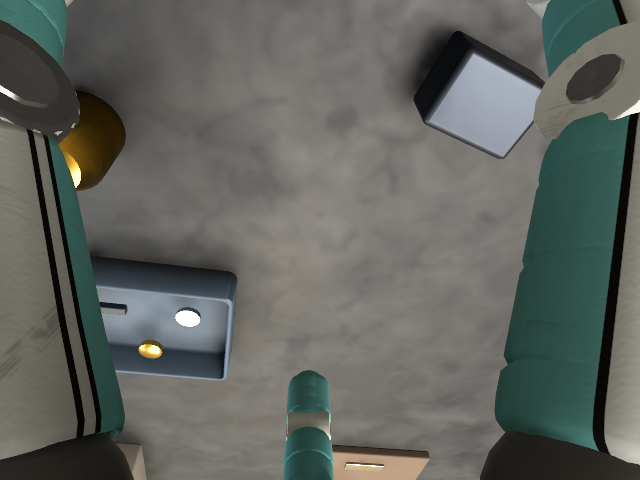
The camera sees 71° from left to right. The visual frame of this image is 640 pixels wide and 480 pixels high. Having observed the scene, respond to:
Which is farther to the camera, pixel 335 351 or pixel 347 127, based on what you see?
pixel 335 351

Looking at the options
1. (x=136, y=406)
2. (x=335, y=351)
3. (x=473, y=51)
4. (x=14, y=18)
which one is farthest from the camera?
(x=136, y=406)

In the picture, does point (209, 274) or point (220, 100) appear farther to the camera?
point (209, 274)

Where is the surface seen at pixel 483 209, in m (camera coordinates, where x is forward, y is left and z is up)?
(0.275, -0.100, 0.019)

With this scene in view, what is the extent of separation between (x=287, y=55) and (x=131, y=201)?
0.13m

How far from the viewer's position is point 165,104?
230 millimetres

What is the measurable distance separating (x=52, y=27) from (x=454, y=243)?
0.26m

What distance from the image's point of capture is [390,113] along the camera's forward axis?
9.25 inches

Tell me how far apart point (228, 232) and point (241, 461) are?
0.31 metres

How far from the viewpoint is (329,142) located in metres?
0.24

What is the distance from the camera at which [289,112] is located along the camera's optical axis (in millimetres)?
234

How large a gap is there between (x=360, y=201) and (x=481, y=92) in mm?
95

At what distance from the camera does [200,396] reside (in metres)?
0.40

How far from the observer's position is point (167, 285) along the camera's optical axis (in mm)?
282

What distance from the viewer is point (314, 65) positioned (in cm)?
21.9

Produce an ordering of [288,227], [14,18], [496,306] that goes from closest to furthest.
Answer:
[14,18] → [288,227] → [496,306]

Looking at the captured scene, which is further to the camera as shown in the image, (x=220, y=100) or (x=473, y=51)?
(x=220, y=100)

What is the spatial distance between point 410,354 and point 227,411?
0.583ft

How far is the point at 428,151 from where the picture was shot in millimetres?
249

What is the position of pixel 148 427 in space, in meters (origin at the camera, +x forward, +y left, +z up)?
(0.430, 0.163, -0.178)

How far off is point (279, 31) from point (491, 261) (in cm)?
19.7

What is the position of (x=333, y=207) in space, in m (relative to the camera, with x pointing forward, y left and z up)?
(0.272, -0.008, 0.020)

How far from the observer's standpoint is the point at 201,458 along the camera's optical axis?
18.54 inches
